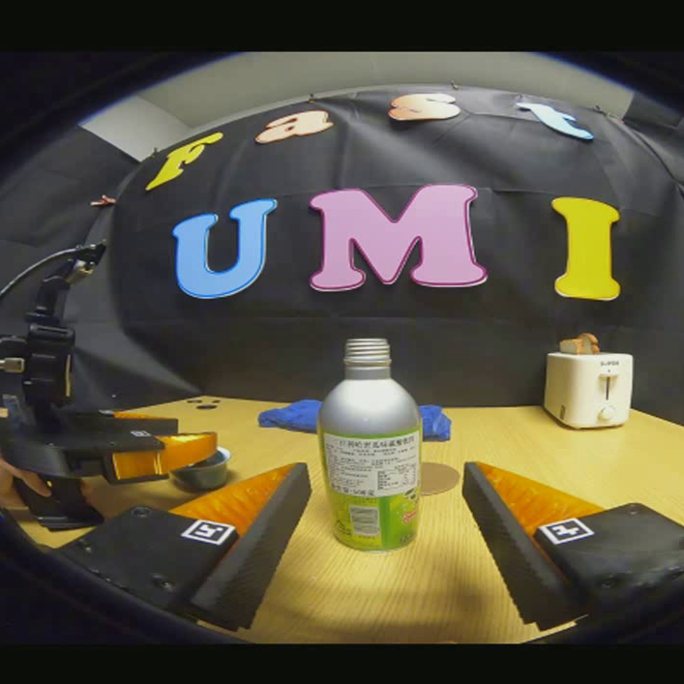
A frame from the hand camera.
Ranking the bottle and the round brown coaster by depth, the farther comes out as the round brown coaster.
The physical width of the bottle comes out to 6 cm.
